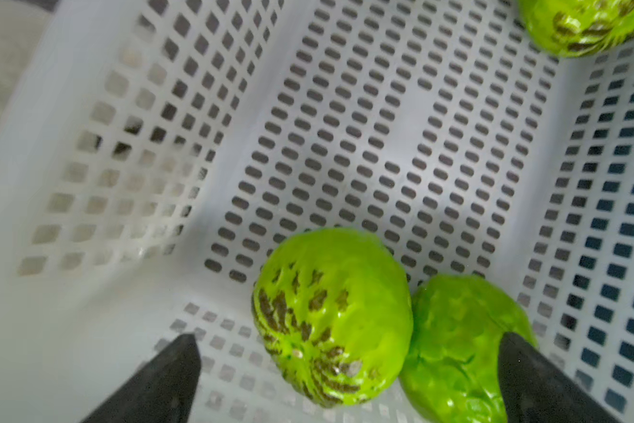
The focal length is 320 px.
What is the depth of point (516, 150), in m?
0.219
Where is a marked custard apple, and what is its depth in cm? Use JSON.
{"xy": [331, 292], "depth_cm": 12.9}
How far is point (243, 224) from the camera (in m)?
0.194
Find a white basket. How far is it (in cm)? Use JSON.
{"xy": [248, 96], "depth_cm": 19.2}
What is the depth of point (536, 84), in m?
0.223
